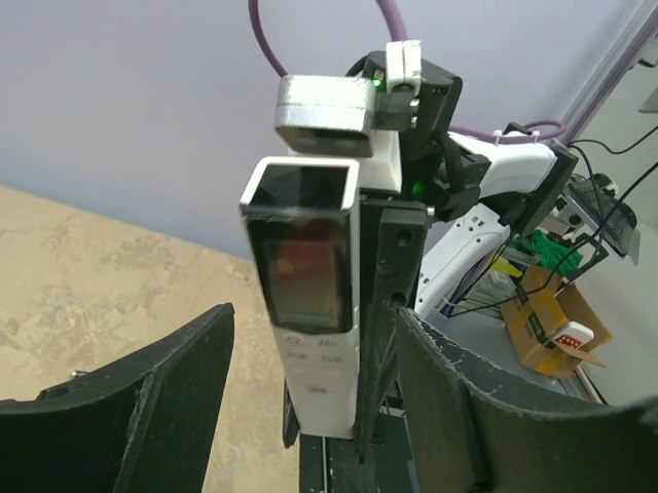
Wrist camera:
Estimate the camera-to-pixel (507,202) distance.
~51.3 cm.

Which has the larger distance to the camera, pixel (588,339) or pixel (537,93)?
Pixel (588,339).

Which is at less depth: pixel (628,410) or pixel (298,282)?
Pixel (628,410).

